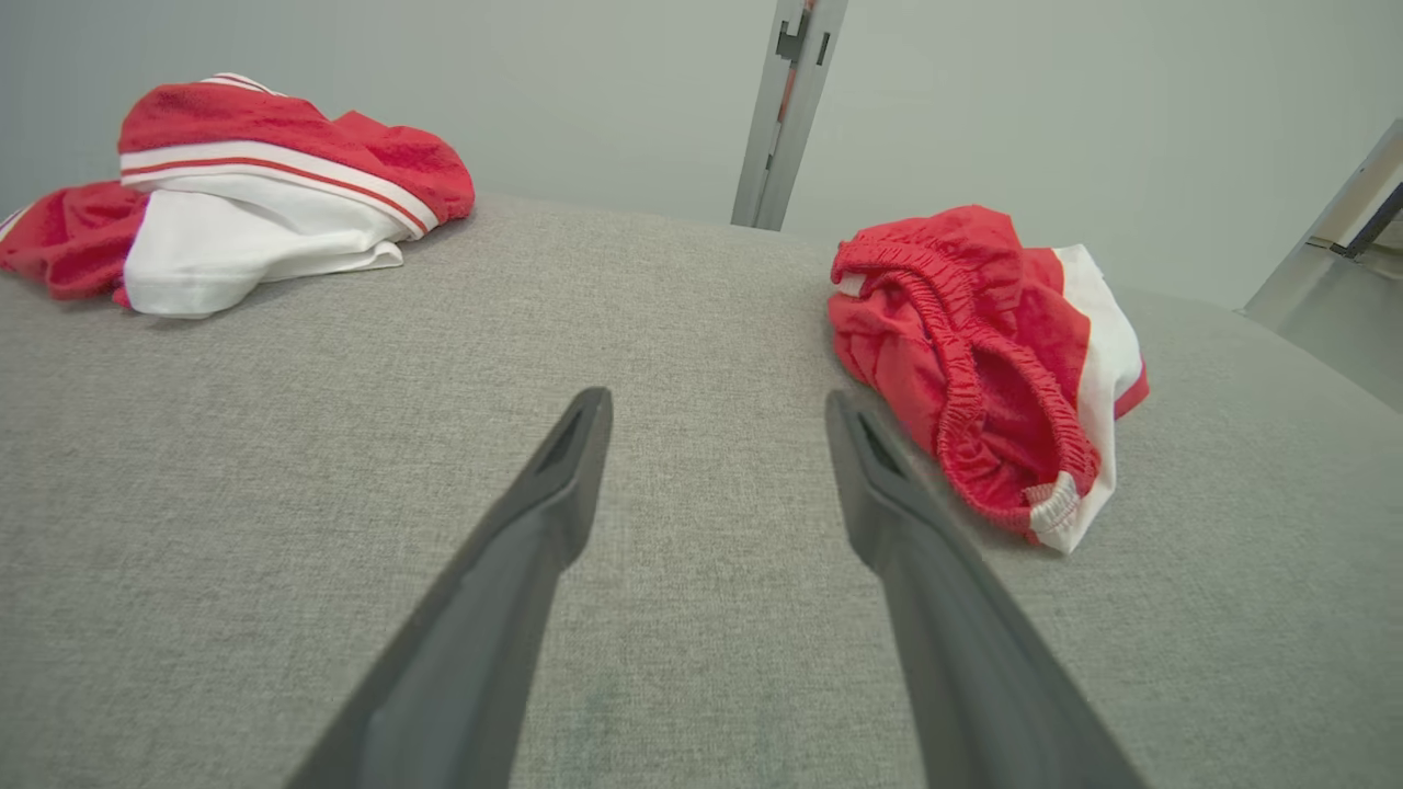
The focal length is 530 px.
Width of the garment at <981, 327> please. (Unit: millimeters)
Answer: 157 millimetres
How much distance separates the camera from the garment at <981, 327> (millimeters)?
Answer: 257 millimetres
